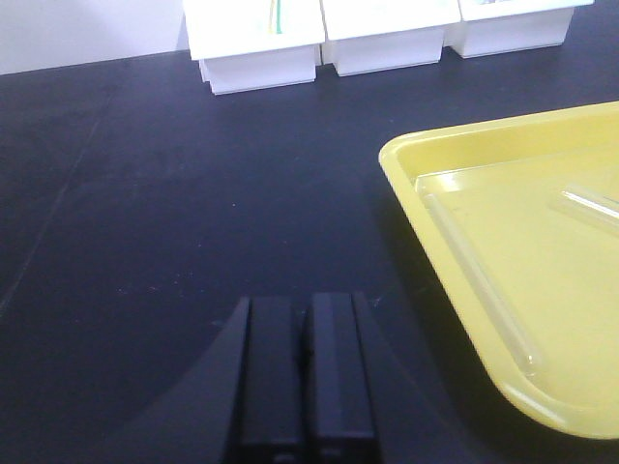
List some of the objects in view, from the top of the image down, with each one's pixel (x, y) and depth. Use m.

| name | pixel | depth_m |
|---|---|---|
| white box | [498, 26] | 0.576 |
| white box | [365, 36] | 0.547 |
| white box | [236, 45] | 0.541 |
| clear plastic tube | [578, 202] | 0.351 |
| yellow plastic tray | [516, 218] | 0.343 |
| clear plastic tube | [498, 308] | 0.279 |

